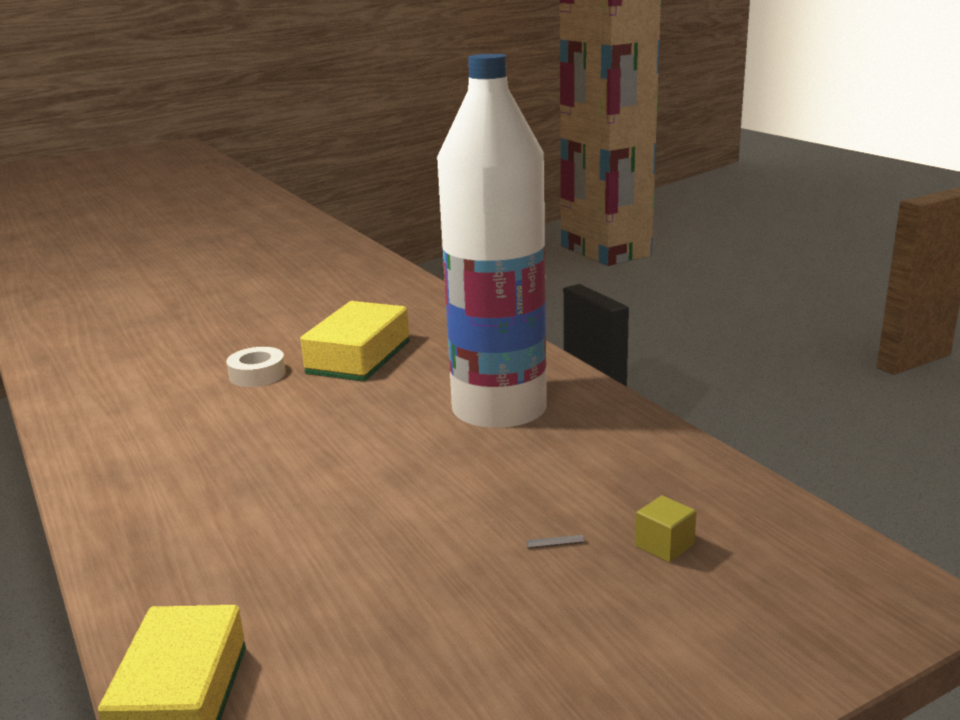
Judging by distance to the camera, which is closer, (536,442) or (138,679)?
(138,679)

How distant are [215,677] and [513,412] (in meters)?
0.381

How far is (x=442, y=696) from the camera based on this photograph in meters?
0.551

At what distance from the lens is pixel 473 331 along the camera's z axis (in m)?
0.815

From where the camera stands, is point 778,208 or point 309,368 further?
point 778,208

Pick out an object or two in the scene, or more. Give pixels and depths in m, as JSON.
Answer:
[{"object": "sponge", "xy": [355, 341], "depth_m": 0.935}]

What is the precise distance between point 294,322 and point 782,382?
81.86 inches

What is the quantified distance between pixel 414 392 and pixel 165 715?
453 mm

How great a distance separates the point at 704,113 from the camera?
514.5 centimetres

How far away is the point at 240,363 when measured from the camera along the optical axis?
0.952m

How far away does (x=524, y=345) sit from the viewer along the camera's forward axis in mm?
822

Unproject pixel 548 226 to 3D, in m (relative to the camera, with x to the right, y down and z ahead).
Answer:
(0.319, -0.622, 4.454)

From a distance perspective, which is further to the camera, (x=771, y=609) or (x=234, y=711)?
(x=771, y=609)

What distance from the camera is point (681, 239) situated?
13.742 feet

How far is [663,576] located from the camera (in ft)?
2.114

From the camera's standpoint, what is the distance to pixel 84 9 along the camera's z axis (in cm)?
282.7

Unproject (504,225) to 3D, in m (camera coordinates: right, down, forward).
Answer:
(0.020, -0.109, 0.773)

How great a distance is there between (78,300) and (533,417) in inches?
26.05
